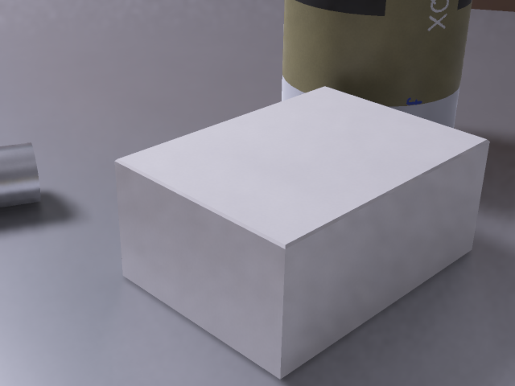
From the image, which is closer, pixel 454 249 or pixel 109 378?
pixel 109 378

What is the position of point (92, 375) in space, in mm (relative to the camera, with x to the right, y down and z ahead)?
(-52, 58, 251)

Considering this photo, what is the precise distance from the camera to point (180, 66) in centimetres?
52.8

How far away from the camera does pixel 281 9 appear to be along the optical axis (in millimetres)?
668

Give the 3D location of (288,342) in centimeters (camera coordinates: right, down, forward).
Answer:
(1.0, 4.7, 24.5)

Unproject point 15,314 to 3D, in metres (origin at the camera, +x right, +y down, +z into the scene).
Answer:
(-0.085, 0.043, 0.279)

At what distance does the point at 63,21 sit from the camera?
622mm

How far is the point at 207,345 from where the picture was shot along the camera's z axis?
0.870 ft

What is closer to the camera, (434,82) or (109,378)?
(109,378)

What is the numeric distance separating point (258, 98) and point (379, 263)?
0.23m

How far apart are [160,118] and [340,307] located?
216mm

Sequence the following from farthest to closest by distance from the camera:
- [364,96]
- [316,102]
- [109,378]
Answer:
[364,96]
[316,102]
[109,378]

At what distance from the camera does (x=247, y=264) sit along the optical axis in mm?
242

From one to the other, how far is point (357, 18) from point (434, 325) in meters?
0.14

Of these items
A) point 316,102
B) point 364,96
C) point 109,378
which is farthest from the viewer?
point 364,96

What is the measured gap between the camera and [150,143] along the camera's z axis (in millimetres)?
413

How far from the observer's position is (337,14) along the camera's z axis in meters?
0.34

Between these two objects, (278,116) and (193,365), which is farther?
(278,116)

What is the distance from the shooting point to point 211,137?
29.7 cm

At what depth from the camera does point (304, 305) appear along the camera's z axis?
0.804ft

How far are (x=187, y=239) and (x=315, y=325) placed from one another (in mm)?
51

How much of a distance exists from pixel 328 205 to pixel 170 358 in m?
0.07
